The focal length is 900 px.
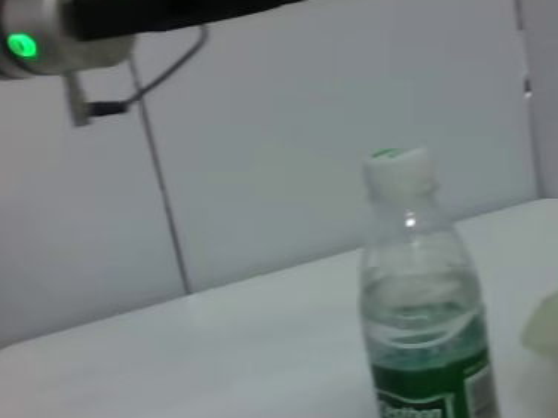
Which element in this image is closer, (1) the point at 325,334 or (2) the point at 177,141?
(1) the point at 325,334

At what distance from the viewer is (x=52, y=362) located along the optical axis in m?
0.77

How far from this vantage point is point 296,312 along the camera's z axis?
767mm

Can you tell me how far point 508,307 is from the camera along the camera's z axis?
2.219ft

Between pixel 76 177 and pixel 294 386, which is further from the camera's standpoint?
pixel 76 177

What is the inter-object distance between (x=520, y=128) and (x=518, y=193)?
0.07m

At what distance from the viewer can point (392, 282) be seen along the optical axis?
0.40 metres

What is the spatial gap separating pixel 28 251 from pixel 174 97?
195 mm

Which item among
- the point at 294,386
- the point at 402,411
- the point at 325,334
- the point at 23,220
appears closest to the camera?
the point at 402,411

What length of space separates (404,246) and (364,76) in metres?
0.53

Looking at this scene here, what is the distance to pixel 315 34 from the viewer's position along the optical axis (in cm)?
89.3

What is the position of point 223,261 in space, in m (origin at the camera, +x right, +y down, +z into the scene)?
(-0.055, 0.053, 0.906)

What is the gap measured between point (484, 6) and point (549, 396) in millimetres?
527

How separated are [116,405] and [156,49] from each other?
0.35 m

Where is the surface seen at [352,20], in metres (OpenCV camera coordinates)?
(0.073, -0.188, 0.900)

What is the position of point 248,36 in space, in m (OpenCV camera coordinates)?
(-0.028, -0.165, 0.875)

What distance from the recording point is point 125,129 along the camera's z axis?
85.9 cm

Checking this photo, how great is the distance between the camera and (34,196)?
845 mm

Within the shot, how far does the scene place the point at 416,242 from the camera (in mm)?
404

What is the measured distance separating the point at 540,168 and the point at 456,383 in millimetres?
627

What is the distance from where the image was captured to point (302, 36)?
889mm

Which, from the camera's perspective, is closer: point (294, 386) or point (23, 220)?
point (294, 386)

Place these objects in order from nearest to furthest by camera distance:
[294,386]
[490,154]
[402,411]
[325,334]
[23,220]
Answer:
[402,411]
[294,386]
[325,334]
[23,220]
[490,154]
